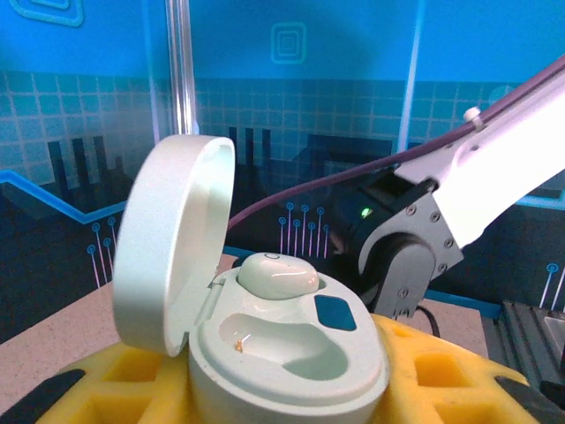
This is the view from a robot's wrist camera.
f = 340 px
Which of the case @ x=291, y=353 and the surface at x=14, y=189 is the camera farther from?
That would be the surface at x=14, y=189.
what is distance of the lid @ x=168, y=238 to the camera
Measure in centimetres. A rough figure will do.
5 centimetres or so.
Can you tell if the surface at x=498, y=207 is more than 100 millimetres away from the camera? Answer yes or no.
yes
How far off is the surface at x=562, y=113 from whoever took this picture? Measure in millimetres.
Maybe 207 millimetres.
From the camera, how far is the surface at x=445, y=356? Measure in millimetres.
The depth is 67 millimetres.
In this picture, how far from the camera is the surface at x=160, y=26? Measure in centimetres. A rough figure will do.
Maybe 73 centimetres.
